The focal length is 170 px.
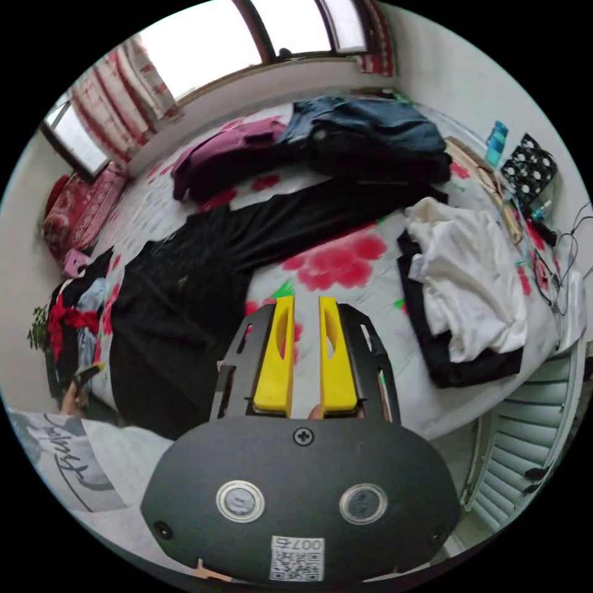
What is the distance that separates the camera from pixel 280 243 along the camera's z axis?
0.350 m

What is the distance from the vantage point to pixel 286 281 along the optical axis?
333 mm

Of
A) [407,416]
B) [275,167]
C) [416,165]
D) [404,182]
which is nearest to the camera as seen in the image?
[407,416]

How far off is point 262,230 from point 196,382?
36.4cm

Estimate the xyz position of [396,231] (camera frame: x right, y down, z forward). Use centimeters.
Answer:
(21.1, -15.1, 31.6)

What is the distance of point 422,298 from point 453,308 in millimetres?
60

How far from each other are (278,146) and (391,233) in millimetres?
365

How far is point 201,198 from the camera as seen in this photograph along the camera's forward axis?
0.497m

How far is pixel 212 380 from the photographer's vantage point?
0.951 feet

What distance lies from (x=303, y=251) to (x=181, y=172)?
0.532 m

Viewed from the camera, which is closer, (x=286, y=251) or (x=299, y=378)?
(x=299, y=378)

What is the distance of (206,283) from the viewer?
37.0cm

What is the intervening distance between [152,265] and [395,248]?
0.696 meters

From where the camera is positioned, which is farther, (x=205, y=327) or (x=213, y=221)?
(x=213, y=221)

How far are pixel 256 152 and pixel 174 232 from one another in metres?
0.374

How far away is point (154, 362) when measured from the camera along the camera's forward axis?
0.320 m

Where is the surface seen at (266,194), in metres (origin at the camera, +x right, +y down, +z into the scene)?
(-0.089, -0.306, 0.435)

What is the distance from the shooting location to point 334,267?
321 millimetres

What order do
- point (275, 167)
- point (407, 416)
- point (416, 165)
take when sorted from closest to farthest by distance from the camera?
1. point (407, 416)
2. point (416, 165)
3. point (275, 167)

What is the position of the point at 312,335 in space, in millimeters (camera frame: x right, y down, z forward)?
(26, 57, 291)

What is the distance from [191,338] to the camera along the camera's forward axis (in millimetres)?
331

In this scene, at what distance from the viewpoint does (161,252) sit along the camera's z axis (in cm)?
46.0
